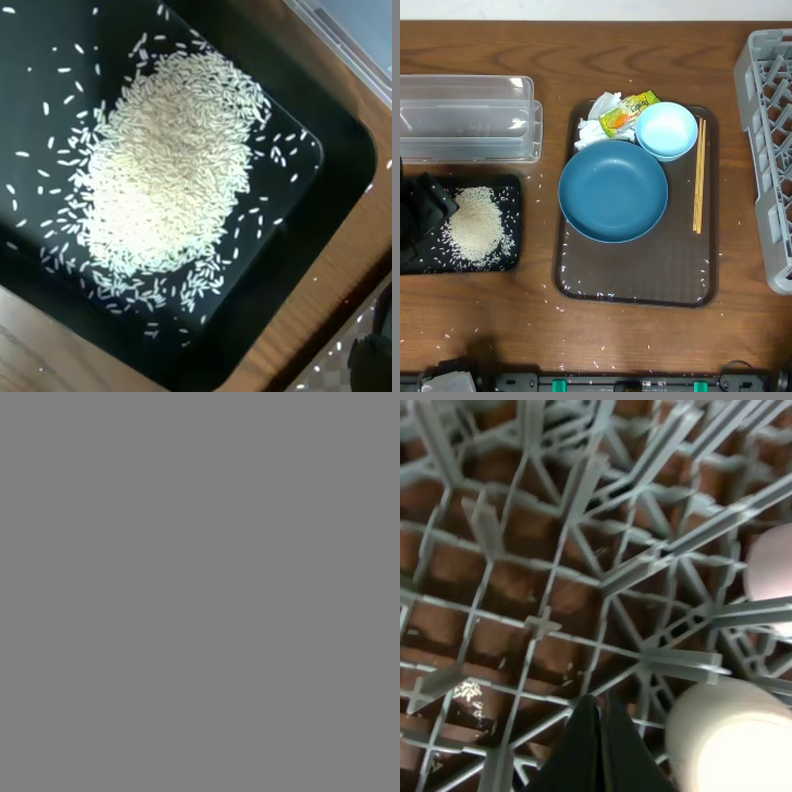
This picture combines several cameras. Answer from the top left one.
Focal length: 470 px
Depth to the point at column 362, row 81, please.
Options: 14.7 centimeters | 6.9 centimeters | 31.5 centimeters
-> 31.5 centimeters
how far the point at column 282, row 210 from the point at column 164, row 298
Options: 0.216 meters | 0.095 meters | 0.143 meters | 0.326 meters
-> 0.095 meters
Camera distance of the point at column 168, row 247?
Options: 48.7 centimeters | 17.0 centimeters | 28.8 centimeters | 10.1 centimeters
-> 28.8 centimeters
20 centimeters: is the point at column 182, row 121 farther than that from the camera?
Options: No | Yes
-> Yes
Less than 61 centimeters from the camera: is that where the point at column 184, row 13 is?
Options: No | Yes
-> Yes
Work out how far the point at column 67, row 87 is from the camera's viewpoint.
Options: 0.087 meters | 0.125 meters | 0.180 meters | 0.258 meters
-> 0.258 meters
